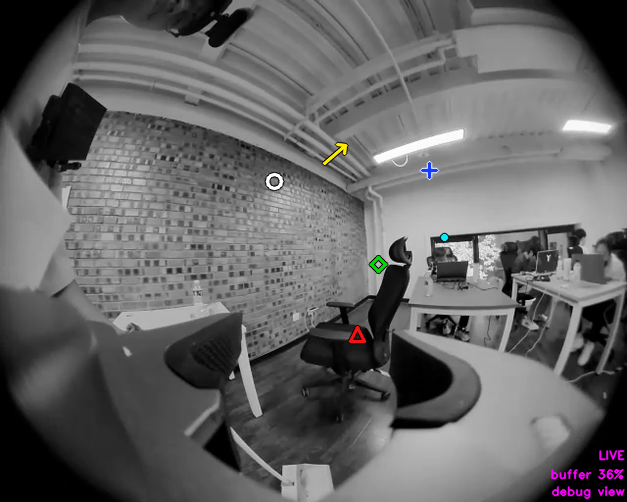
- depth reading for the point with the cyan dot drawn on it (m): 2.30
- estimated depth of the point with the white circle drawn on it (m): 1.60
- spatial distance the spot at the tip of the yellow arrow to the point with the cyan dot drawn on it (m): 2.50
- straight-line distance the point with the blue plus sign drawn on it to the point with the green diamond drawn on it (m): 1.98
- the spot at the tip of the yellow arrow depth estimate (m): 2.22
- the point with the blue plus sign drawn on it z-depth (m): 1.86
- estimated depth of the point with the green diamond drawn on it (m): 2.93
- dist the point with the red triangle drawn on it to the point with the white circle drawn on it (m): 1.74
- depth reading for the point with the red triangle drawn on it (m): 1.04
